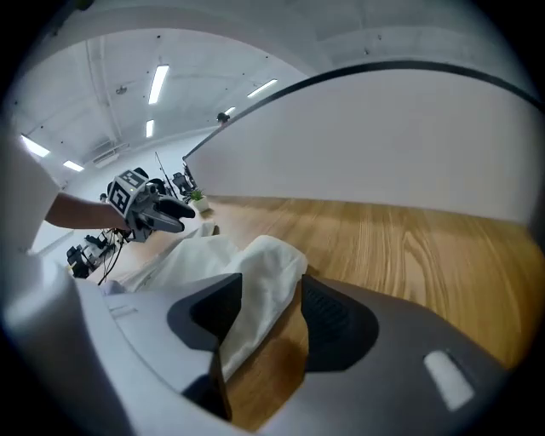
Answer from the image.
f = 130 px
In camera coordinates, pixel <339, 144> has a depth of 20.8cm.
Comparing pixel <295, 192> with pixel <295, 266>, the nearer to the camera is pixel <295, 266>.
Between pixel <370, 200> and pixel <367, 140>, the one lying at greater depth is pixel <370, 200>.
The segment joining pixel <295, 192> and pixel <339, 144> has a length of 15.4cm.
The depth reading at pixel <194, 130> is 456.4cm.
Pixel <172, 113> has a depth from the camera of 330.9cm.
